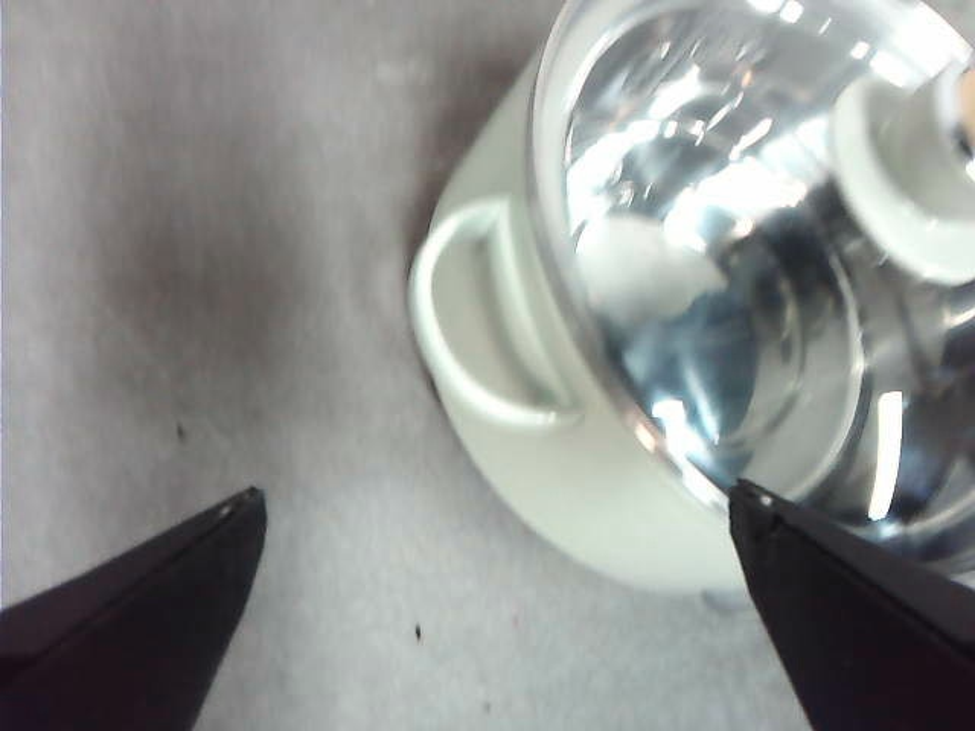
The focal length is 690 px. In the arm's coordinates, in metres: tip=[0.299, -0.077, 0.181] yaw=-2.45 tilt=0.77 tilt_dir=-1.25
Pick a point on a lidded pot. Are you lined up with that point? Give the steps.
Lidded pot: pixel (527, 383)
Where the gripper would land if lowered vertically: (360, 567)
Gap right in the picture ≈ 0.028 m
Gap up in the picture ≈ 0.046 m
Picture right, in the arm's axes = (cos(yaw), sin(yaw)) = (cos(-2.45), sin(-2.45)) = (-0.770, -0.638)
Picture up, in the arm's axes = (-sin(yaw), cos(yaw)) = (0.638, -0.770)
Move = gap right · picture right + gap up · picture up = 0.028 · (-0.770, -0.638) + 0.046 · (0.638, -0.770) = (0.008, -0.053) m
Target = tip + move = (0.299, -0.077) + (0.008, -0.053) = (0.307, -0.130) m
Length of the move = √(0.008² + (-0.053)²) = 0.054 m
Lined up (within 0.02 m)? 0.054 ≥ 0.02, so no
